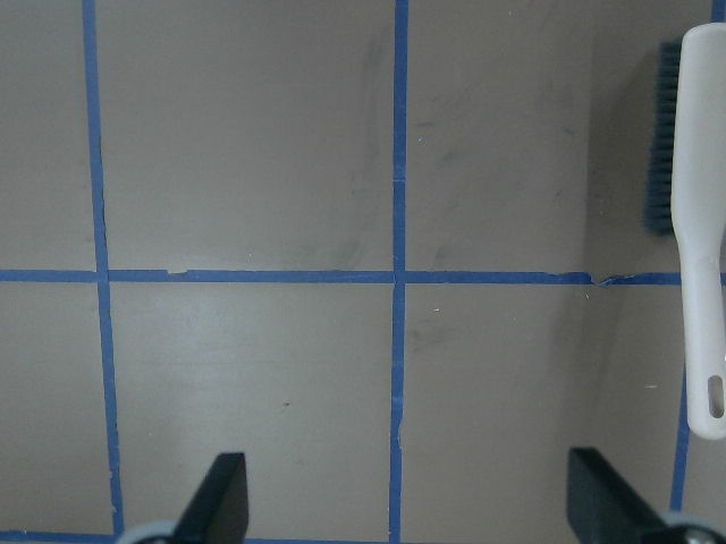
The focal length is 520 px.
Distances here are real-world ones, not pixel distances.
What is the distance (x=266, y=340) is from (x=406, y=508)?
19.1cm

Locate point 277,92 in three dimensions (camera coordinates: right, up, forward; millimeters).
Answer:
(-72, 138, 410)

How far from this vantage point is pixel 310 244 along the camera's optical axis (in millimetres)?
426

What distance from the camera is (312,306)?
1.422 ft

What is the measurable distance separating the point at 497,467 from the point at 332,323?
187 millimetres

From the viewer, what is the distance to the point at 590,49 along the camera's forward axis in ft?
1.303

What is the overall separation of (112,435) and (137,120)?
0.270 meters

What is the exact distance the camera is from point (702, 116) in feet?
1.153

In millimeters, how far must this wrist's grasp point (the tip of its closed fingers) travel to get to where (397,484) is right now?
320

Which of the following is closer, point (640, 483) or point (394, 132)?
point (394, 132)

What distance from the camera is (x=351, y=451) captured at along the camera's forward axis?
17.72 inches

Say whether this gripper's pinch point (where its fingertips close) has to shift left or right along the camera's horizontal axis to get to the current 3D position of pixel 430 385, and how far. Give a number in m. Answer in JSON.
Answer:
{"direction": "right", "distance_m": 0.040}

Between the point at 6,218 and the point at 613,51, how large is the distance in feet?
1.648

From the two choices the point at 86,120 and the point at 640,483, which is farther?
the point at 640,483

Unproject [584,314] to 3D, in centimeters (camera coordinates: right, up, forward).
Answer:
(17.5, -3.7, 42.7)

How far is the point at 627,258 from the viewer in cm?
41.9

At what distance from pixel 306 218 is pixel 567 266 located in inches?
8.41

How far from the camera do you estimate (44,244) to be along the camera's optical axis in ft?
1.424

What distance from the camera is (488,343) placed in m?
0.433

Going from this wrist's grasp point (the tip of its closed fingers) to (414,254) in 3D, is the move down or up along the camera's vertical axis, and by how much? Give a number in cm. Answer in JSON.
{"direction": "up", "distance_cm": 7.2}

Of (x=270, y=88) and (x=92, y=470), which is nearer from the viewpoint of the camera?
(x=270, y=88)

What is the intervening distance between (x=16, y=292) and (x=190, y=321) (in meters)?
0.150

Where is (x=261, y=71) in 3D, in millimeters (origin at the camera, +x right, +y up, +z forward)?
(-84, 153, 408)

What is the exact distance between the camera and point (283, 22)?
403 millimetres

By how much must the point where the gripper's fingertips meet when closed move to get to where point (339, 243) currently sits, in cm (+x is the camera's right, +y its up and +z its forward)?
(-3.5, 8.1, 26.6)
